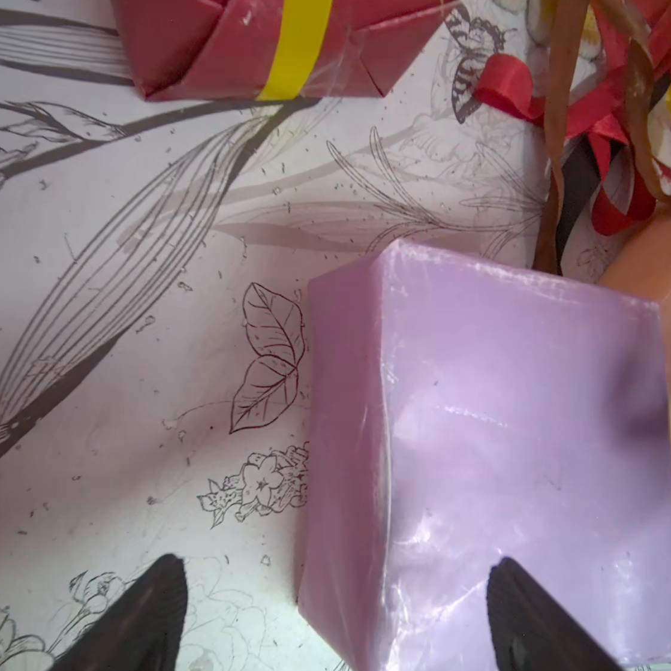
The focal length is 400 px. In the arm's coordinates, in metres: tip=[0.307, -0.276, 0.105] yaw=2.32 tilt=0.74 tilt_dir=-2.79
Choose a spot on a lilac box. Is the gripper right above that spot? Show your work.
Lilac box: at (493, 444)
Where the gripper would land: (271, 513)
Gap right in the picture ≈ 0.059 m
Gap up in the picture ≈ 0.028 m
Picture right, in the arm's axes = (cos(yaw), sin(yaw)) = (cos(2.32), sin(2.32)) = (-0.681, 0.732)
Picture up, in the arm's axes = (-sin(yaw), cos(yaw)) = (-0.732, -0.681)
Move = gap right × picture right + gap up × picture up = 0.059 × (-0.681, 0.732) + 0.028 × (-0.732, -0.681) = (-0.061, 0.024) m
Target = tip + move = (0.307, -0.276) + (-0.061, 0.024) = (0.246, -0.252) m
Length of the move = √((-0.061)² + 0.024²) = 0.066 m
Lined up (within 0.02 m)? 0.066 ≥ 0.02, so no
